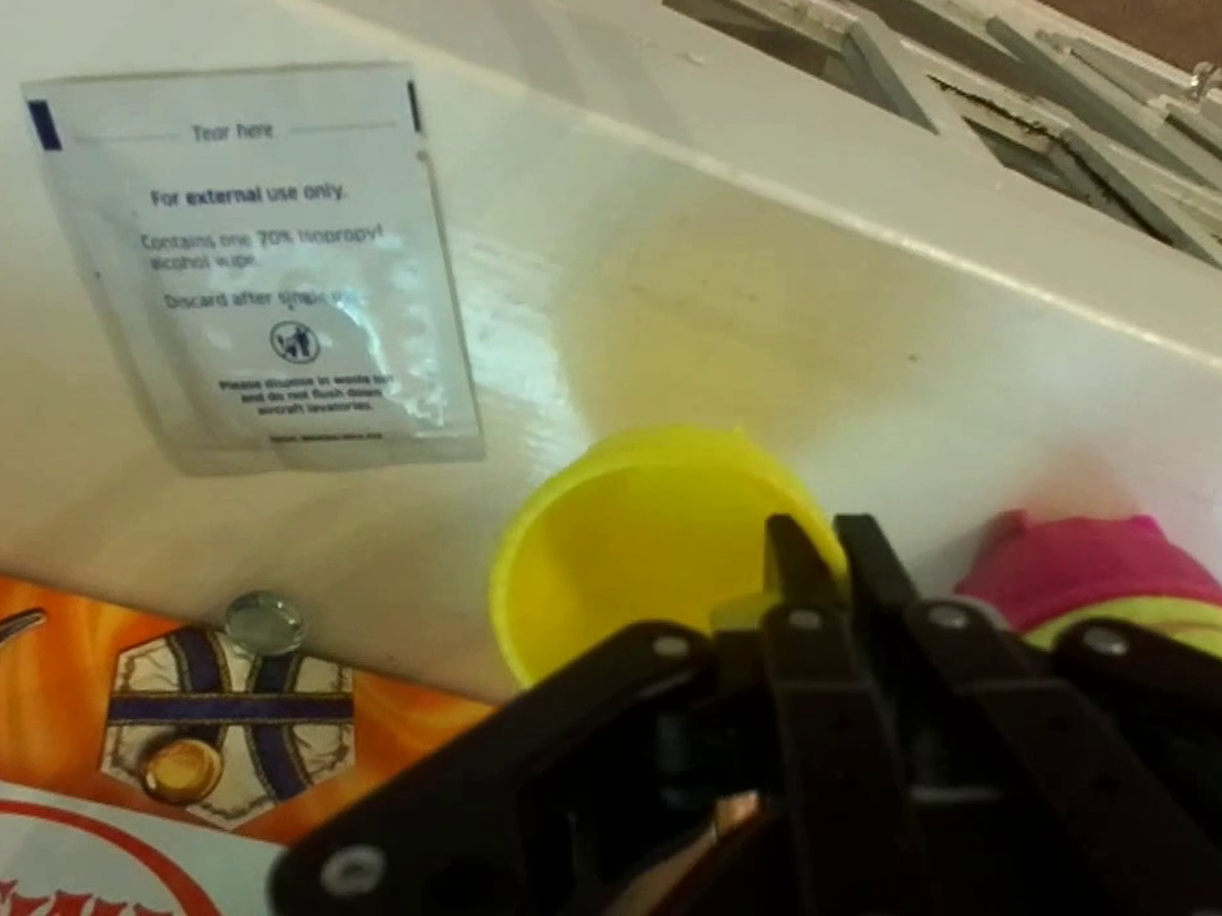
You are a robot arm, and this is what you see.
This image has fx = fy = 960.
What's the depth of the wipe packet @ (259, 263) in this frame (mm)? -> 168
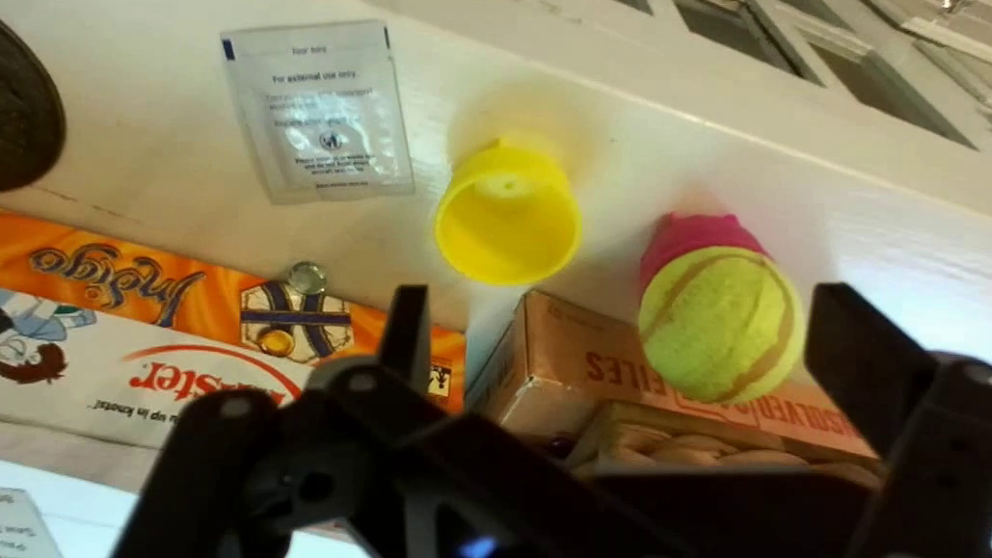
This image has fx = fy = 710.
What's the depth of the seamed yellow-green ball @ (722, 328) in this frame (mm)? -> 257
